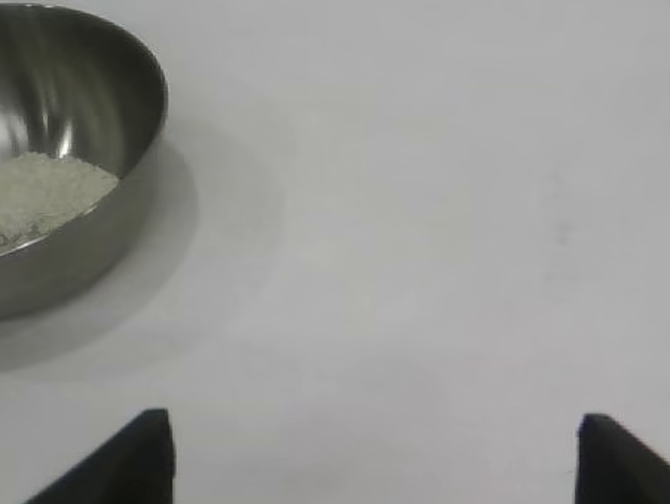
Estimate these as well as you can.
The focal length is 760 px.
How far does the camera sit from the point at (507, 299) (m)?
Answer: 0.414 m
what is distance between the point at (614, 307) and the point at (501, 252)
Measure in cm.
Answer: 7.0 cm
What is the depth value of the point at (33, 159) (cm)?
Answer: 49.3 cm
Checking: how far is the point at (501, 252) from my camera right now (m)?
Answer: 0.438 m
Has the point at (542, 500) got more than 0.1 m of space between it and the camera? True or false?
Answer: true
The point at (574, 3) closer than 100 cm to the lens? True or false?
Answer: true
